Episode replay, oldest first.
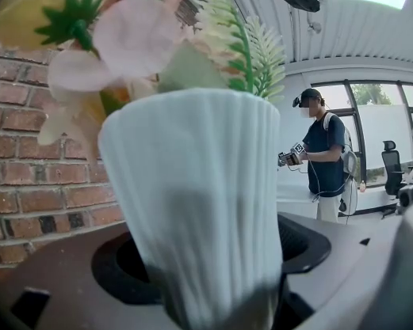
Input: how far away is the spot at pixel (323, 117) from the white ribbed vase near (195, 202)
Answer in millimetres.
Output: 1172 mm
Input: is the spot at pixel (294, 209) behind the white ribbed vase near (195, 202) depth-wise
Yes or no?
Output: yes
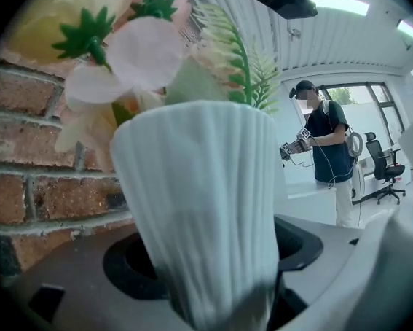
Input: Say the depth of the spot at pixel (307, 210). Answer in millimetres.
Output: 532 mm
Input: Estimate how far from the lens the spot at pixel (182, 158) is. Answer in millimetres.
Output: 54 mm
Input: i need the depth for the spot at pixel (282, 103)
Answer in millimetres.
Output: 1632 mm
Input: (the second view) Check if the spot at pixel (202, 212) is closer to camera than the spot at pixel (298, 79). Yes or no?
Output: yes
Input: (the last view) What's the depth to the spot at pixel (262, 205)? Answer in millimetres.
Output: 66 mm
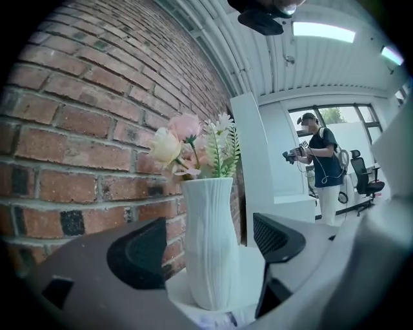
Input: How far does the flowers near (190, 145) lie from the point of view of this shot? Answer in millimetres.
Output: 100 mm
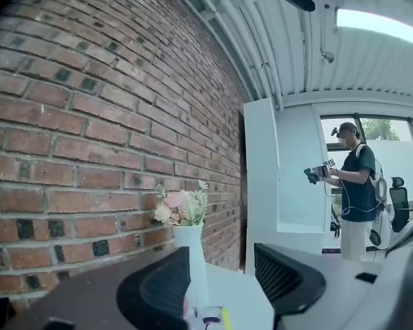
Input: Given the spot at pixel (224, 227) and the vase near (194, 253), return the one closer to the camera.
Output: the vase near (194, 253)
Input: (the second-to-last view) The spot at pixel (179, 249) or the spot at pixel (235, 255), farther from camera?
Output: the spot at pixel (179, 249)
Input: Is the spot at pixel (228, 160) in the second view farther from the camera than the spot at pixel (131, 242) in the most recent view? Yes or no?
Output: no
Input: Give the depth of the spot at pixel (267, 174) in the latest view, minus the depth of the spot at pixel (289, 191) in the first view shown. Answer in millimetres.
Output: -182 mm
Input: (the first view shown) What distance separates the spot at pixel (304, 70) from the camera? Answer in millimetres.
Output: 1387 mm
